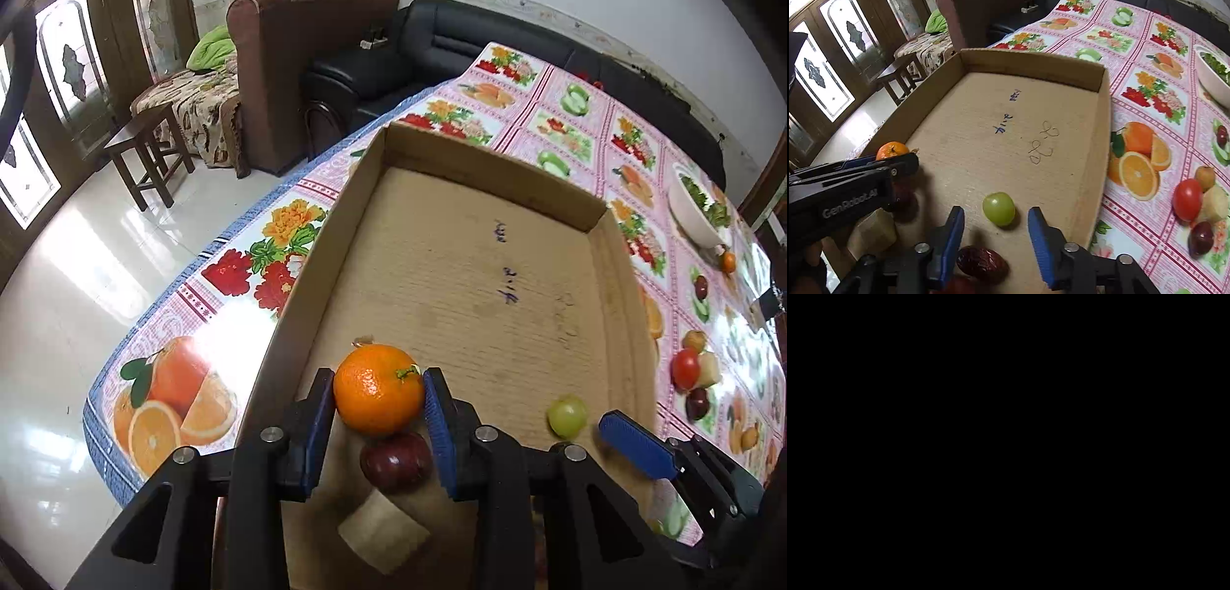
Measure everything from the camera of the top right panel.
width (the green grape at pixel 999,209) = 2.7 centimeters.
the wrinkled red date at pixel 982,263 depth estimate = 10.8 centimeters.
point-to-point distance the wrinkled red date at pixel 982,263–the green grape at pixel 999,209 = 3.9 centimeters.
